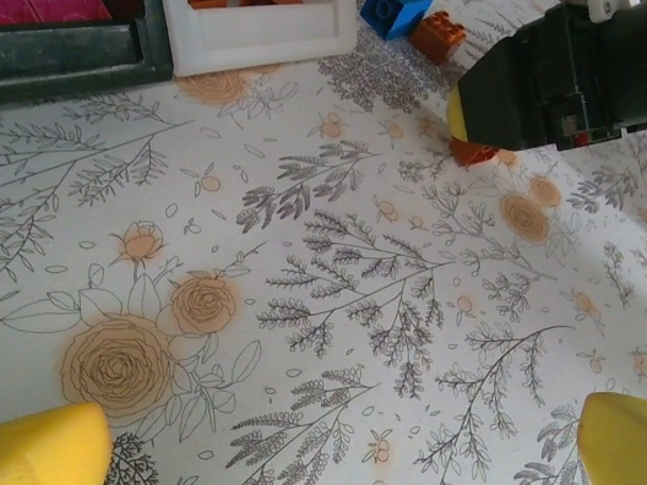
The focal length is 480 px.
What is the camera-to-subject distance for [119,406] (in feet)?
0.570

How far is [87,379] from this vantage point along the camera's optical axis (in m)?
0.175

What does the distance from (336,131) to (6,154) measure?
0.560ft

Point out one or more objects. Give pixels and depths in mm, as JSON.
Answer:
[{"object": "black rectangular plastic bin", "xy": [36, 52], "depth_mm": 194}, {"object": "white rectangular plastic bin", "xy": [259, 34], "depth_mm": 254}]

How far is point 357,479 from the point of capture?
19.0 centimetres

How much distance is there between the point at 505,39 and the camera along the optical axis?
247 millimetres

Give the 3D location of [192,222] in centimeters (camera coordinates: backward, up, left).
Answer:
(-22.5, 0.9, 6.1)

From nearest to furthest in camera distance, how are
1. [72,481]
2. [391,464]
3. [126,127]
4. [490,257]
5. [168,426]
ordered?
[72,481] → [168,426] → [391,464] → [126,127] → [490,257]

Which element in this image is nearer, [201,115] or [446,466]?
[446,466]

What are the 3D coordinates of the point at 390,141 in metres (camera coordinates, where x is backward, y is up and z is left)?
(-0.307, 0.065, -0.043)

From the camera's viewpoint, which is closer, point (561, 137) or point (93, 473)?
point (93, 473)

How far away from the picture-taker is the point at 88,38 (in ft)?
0.670

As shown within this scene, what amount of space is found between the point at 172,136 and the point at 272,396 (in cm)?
14.0

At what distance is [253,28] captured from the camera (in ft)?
0.821

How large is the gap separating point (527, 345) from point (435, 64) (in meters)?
0.231

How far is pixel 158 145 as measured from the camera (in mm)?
240

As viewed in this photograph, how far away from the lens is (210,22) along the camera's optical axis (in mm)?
233

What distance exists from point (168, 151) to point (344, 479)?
0.173m
